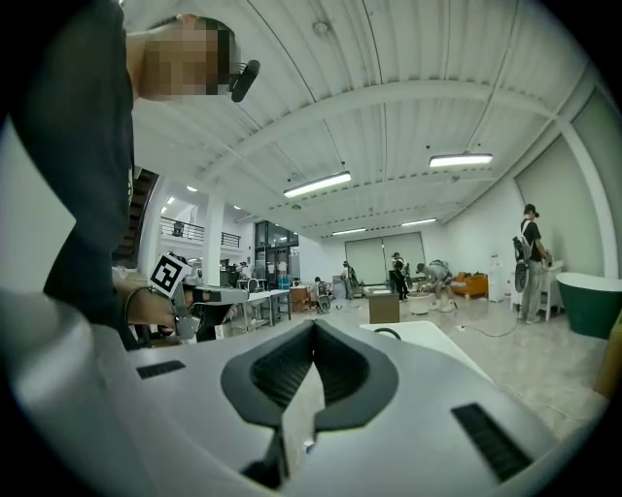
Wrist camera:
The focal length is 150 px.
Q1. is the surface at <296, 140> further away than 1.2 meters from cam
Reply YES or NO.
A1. YES

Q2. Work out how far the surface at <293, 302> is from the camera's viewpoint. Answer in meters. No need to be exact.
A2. It's 4.28 meters away.

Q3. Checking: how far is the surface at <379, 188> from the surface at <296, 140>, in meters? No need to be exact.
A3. About 1.82 meters.

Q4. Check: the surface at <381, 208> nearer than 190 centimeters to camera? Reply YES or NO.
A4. NO

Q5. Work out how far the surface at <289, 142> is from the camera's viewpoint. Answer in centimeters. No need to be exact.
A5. About 167 centimeters.

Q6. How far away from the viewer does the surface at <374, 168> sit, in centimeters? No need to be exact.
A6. About 225 centimeters from the camera.

